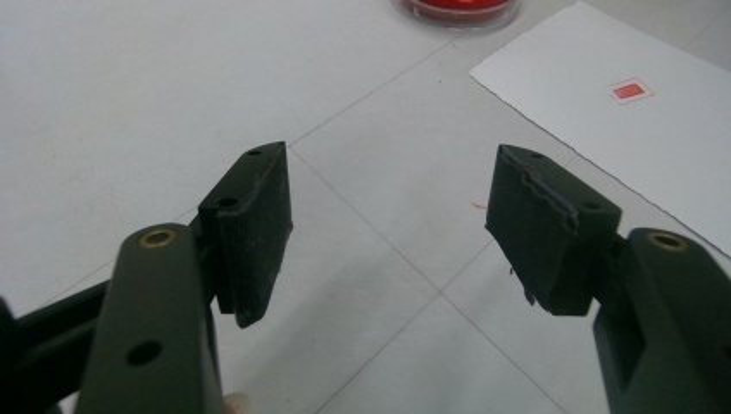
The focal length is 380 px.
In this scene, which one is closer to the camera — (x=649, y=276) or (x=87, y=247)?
(x=649, y=276)

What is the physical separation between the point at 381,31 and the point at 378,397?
0.188 m

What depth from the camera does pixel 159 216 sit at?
0.497 feet

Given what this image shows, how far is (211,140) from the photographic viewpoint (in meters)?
0.173

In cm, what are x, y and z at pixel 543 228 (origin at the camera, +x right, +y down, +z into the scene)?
(4.0, 0.5, 8.4)

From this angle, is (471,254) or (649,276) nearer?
(649,276)

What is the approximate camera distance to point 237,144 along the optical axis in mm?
172

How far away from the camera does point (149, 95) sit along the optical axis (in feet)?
0.617

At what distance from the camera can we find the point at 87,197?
156 mm

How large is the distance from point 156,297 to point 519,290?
0.386ft

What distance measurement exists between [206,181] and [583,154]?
6.58 inches

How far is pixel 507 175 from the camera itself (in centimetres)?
10.0

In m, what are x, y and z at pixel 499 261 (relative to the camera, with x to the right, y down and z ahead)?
(0.050, 0.020, 0.141)

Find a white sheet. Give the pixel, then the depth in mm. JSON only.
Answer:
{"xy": [621, 130], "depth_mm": 174}

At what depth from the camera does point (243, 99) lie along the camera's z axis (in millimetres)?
187

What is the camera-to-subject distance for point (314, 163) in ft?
0.544

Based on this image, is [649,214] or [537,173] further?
[649,214]

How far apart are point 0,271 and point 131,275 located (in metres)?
0.120
